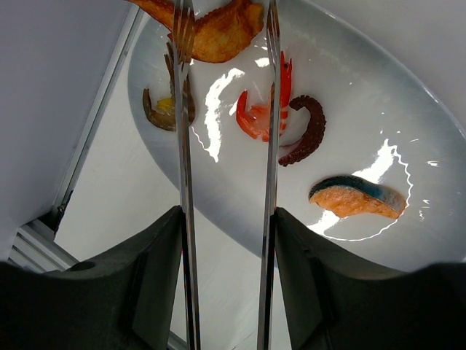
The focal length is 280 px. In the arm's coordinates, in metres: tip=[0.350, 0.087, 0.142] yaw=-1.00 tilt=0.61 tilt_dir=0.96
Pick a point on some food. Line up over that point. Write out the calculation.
Food: at (346, 195)
Going straight down, the gripper lands at: (266, 160)
Gap right in the image ≈ 0.073 m
Gap up in the image ≈ -0.024 m
Image right, in the arm's axes = (cos(yaw), sin(yaw)) = (cos(-1.00), sin(-1.00)) = (0.540, -0.841)
Image up, in the arm's axes = (-sin(yaw), cos(yaw)) = (0.841, 0.540)
Move = gap right * image right + gap up * image up = 0.073 * (0.540, -0.841) + (-0.024) * (0.841, 0.540) = (0.019, -0.074) m
New position = tip + move = (0.350, 0.087) + (0.019, -0.074) = (0.369, 0.013) m
Length of the move = sqrt(0.019^2 + (-0.074)^2) = 0.076 m
Already lined up (within 0.02 m)? 0.076 >= 0.02, so no
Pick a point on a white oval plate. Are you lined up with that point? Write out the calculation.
White oval plate: at (392, 136)
Going straight down, the gripper lands at: (266, 160)
Gap right in the image ≈ 0.102 m
Gap up in the image ≈ 0.027 m
Image right, in the arm's axes = (cos(yaw), sin(yaw)) = (cos(-1.00), sin(-1.00)) = (0.540, -0.841)
Image up, in the arm's axes = (-sin(yaw), cos(yaw)) = (0.841, 0.540)
Move = gap right * image right + gap up * image up = 0.102 * (0.540, -0.841) + 0.027 * (0.841, 0.540) = (0.078, -0.071) m
New position = tip + move = (0.350, 0.087) + (0.078, -0.071) = (0.428, 0.016) m
Length of the move = sqrt(0.078^2 + (-0.071)^2) = 0.105 m
Lined up (within 0.02 m)? 0.105 >= 0.02, so no
